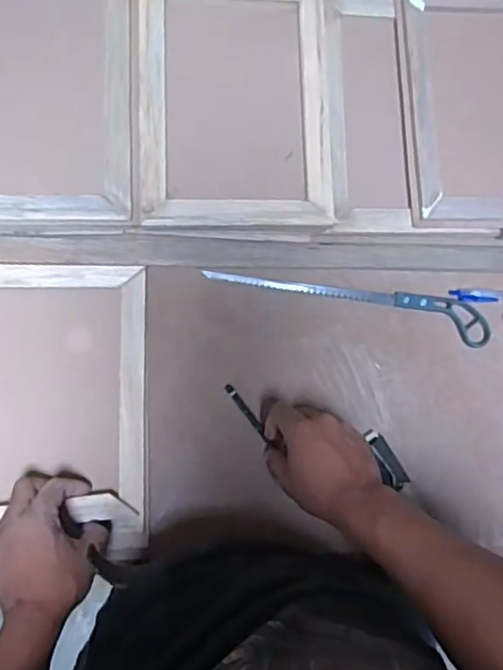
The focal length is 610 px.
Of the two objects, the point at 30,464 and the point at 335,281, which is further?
the point at 335,281

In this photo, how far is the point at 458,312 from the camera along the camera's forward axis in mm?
700

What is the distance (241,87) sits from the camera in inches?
27.31

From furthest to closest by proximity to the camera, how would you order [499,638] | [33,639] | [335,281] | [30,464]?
[335,281], [30,464], [33,639], [499,638]

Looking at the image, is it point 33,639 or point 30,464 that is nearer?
point 33,639

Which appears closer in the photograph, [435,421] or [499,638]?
[499,638]

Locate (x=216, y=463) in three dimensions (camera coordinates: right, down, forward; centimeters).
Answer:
(-3.7, 13.8, 64.7)

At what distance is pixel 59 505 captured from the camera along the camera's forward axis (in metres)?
0.563

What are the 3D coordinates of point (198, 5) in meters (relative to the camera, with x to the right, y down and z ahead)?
(-0.060, -0.373, 0.700)

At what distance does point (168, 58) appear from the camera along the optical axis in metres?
0.682

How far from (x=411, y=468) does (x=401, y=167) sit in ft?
1.134

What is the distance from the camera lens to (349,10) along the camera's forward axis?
2.456 ft

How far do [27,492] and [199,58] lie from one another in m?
0.499

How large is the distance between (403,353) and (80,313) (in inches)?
14.21

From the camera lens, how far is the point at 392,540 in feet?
1.542

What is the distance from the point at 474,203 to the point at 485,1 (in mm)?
250

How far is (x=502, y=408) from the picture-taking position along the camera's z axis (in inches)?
26.98

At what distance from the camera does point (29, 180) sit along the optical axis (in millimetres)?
649

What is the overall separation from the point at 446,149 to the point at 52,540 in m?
0.590

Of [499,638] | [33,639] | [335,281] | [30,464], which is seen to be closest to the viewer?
[499,638]

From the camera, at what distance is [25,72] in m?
0.669

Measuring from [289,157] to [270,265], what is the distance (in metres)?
0.122

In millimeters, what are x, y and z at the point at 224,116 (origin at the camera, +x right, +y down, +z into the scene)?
(-30, -244, 686)
